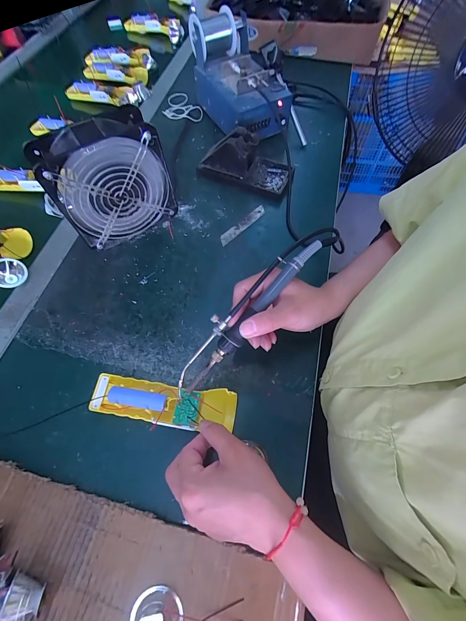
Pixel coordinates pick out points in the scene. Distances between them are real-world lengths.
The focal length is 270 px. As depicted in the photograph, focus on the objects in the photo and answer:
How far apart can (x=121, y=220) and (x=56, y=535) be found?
1.215 ft

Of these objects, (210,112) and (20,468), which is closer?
(20,468)

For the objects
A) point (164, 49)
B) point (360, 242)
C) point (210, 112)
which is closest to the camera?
point (210, 112)

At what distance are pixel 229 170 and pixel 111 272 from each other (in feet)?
0.851

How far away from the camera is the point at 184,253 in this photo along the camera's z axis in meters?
0.421

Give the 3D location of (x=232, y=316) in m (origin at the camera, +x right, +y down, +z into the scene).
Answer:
(-0.001, 0.006, 0.277)

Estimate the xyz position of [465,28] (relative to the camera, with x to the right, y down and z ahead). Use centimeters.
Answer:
(32.8, -39.7, 38.6)

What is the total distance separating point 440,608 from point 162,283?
0.392 metres

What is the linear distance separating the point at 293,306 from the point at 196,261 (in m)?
0.190

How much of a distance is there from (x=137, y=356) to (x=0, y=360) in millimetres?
177

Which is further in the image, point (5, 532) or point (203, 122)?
point (203, 122)

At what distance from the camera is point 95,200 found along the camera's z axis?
354 mm

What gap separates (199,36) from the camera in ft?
1.545

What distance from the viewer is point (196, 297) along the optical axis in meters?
0.387

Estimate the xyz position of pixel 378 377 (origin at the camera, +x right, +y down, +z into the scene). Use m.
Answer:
(0.121, 0.056, 0.229)

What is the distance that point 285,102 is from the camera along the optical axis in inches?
19.22

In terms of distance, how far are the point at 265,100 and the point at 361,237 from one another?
99.3cm

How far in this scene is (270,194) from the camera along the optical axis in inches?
18.16

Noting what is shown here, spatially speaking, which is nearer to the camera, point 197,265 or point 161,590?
point 161,590

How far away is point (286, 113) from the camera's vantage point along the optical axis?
503 mm

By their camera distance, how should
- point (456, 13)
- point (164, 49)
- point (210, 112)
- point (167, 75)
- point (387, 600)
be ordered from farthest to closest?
point (164, 49)
point (167, 75)
point (210, 112)
point (456, 13)
point (387, 600)

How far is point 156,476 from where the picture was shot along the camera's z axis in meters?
0.292

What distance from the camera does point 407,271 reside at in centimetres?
23.3
